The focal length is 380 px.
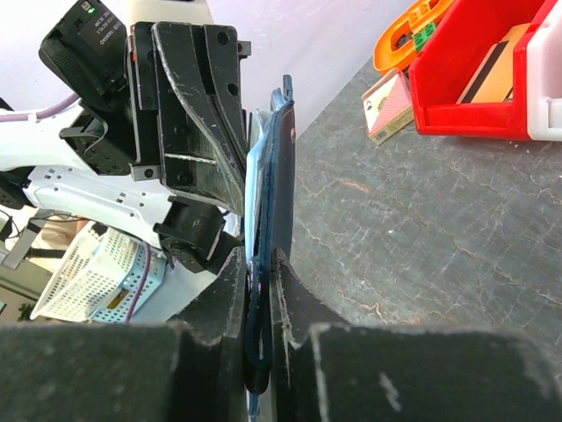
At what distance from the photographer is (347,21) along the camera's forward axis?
687mm

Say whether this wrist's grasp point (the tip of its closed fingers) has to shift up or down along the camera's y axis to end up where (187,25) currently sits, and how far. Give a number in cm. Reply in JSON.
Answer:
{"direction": "up", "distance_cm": 12.6}

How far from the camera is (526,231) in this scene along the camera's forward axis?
28.3 centimetres

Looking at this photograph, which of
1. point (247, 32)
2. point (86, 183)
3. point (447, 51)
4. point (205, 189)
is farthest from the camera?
point (247, 32)

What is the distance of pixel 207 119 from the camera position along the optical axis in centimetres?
20.8

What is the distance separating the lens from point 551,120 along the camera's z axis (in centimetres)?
27.2

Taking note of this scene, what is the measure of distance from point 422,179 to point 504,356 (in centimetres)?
38.8

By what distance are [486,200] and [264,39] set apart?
1.666 feet

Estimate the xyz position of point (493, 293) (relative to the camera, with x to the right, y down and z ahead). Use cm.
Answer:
(15.1, 5.9, 27.8)

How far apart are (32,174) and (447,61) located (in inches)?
20.02

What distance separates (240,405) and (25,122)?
1.467 feet

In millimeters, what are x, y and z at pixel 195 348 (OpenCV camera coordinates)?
(-8, 13, 35)

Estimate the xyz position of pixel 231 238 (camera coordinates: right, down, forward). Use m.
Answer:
(-0.072, 0.040, 0.542)

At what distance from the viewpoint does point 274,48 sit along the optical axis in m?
0.693

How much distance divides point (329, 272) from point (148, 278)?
55.5 centimetres

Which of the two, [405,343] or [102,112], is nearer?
[405,343]

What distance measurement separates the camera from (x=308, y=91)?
0.742 m

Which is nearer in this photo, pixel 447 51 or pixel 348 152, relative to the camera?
pixel 447 51

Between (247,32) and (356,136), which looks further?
(247,32)

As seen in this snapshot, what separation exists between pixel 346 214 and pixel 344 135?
16.4 centimetres

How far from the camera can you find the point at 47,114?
38.4 cm

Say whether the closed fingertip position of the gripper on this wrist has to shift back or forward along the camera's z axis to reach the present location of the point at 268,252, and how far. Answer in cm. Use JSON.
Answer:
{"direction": "back", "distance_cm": 3.1}

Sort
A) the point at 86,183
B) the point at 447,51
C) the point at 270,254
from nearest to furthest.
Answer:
the point at 270,254 < the point at 447,51 < the point at 86,183

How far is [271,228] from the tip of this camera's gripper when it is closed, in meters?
0.036

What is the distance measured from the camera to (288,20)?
67.2 centimetres

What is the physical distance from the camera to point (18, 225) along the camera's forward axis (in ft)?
2.583

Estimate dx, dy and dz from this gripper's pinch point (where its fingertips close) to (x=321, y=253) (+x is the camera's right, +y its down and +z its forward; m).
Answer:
(0.058, 0.034, 0.312)
